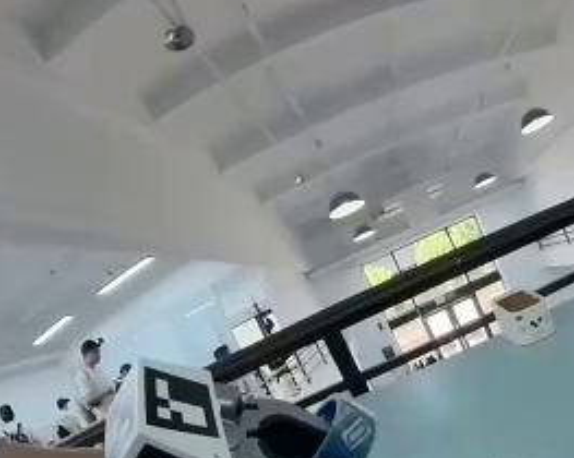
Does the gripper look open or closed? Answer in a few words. Can't tell from this view
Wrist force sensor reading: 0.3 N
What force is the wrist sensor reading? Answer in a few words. 0.3 N
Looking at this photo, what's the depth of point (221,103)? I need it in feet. 13.6 ft.
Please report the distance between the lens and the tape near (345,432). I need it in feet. 0.9 ft.
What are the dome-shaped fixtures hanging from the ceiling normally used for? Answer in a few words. Lighting the room
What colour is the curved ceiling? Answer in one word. White
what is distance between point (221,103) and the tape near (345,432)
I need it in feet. 14.2 ft.
